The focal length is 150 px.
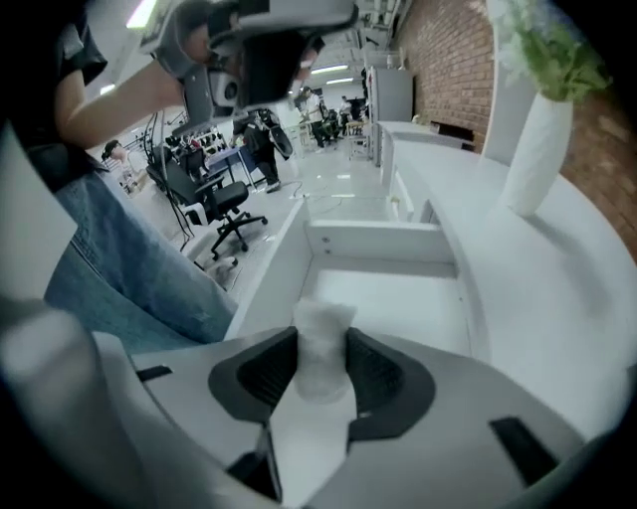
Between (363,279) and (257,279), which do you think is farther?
(363,279)

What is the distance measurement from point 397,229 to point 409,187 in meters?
0.194

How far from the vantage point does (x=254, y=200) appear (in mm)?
1815

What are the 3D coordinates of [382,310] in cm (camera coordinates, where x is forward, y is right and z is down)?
(19.9, 8.9, 7.9)

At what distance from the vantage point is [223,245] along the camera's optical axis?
1.344 meters

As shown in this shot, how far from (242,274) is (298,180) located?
1.571m

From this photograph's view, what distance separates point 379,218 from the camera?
128.7 cm

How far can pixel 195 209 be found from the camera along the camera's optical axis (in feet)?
2.476

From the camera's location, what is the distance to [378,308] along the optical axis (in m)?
0.202

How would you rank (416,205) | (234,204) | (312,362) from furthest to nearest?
(234,204), (416,205), (312,362)

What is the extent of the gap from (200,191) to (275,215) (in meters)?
0.806

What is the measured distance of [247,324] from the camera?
0.134m

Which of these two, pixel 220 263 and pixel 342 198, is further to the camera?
pixel 342 198

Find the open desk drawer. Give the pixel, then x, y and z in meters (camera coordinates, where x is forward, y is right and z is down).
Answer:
(398, 297), at (0.205, 0.116, 0.064)

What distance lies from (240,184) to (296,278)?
1222 millimetres

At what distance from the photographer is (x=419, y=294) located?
0.201 metres

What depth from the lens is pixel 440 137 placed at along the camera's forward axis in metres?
0.636

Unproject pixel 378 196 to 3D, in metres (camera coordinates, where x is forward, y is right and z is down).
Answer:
(1.510, 0.628, -0.639)
